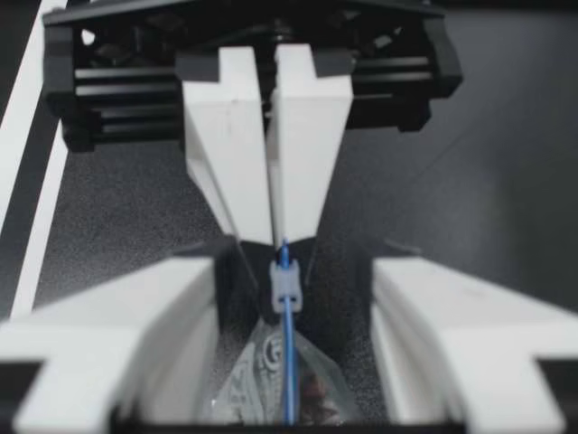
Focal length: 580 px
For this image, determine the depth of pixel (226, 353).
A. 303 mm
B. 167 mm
A. 303 mm
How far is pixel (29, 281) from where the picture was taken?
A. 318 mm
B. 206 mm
A. 318 mm
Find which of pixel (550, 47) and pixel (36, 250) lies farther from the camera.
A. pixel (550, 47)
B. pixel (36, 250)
A. pixel (550, 47)
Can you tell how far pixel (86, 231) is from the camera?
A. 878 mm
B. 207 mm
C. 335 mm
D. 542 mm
C. 335 mm
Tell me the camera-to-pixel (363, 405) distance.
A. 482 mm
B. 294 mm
B. 294 mm
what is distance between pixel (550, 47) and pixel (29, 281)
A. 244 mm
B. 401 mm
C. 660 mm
B. 401 mm
